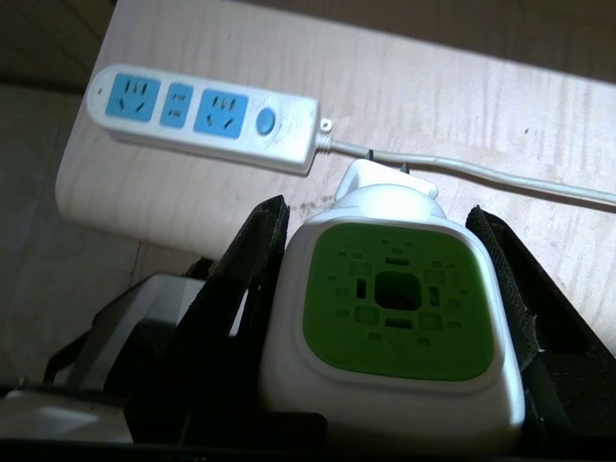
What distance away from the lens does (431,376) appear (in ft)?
0.234

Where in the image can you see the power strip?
[203,119]

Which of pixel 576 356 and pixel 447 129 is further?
pixel 447 129

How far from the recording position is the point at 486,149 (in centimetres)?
32.6

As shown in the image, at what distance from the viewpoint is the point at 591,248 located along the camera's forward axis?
29.2 centimetres

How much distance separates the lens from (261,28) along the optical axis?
0.375 meters

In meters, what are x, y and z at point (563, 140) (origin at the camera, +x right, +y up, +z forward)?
(0.207, 0.074, 0.317)

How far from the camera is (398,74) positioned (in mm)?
351

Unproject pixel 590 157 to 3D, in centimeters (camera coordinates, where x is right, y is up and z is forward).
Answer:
(22.5, 5.9, 31.0)

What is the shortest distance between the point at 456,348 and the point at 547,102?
0.329 metres

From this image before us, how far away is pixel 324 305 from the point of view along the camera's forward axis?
0.081 m

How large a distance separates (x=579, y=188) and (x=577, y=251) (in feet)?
0.163

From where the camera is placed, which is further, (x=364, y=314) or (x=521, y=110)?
(x=521, y=110)

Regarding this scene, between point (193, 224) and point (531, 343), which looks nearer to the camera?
point (531, 343)

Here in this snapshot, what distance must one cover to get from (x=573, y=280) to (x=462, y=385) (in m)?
0.276

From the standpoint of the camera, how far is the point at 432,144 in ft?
1.096

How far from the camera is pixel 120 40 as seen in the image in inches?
14.90

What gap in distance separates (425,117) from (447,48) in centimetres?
6.6
